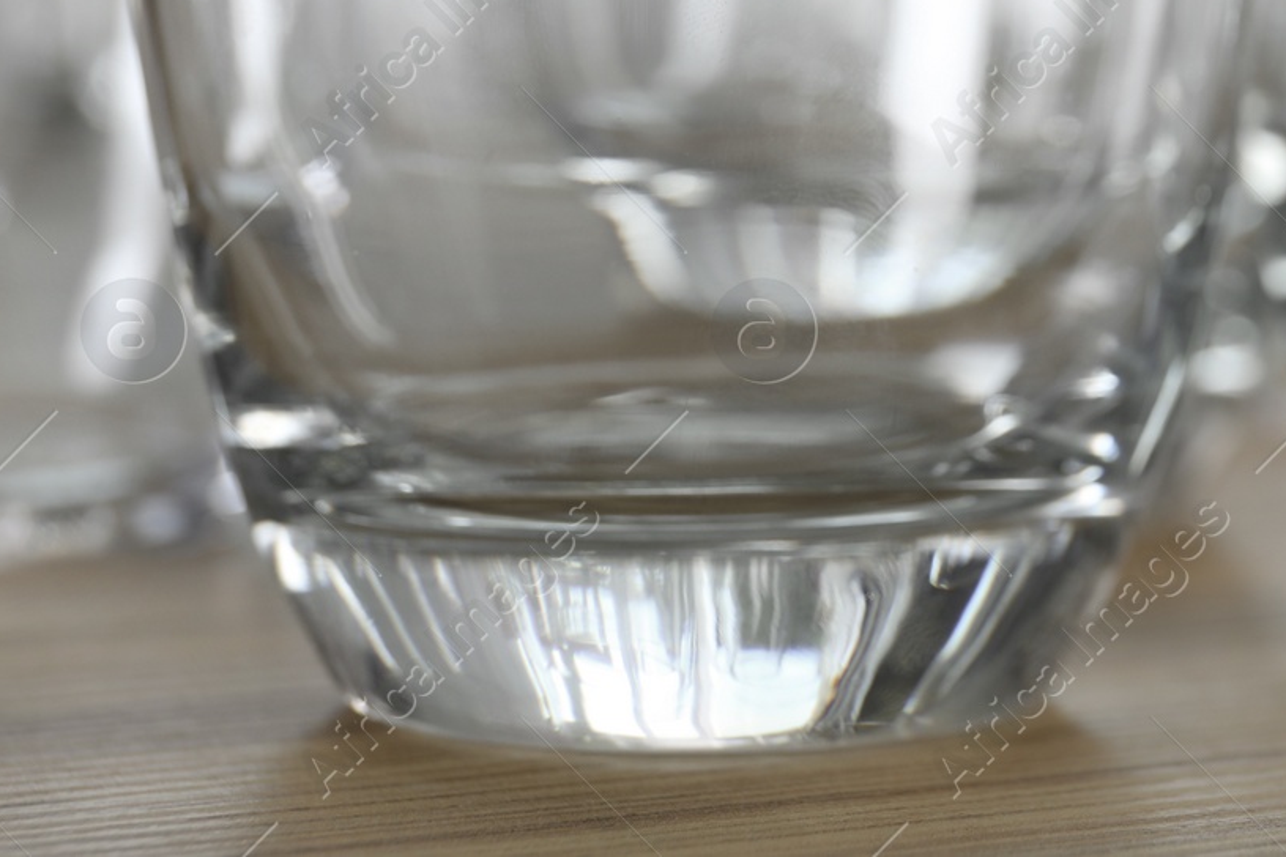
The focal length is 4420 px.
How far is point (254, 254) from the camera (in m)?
0.328
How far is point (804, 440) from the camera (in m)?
0.321
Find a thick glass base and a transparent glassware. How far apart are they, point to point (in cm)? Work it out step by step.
Thick glass base: at (695, 621), depth ≈ 32.0 cm
Transparent glassware: at (692, 92), depth ≈ 33.3 cm
Difference across the image ≈ 3.8 cm
Depth difference = 33.3 − 32.0 = 1.3 cm
Distance = √(difference across the image² + depth difference²) = √(3.8² + 1.3²) = 4.0 cm
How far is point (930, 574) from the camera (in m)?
0.325
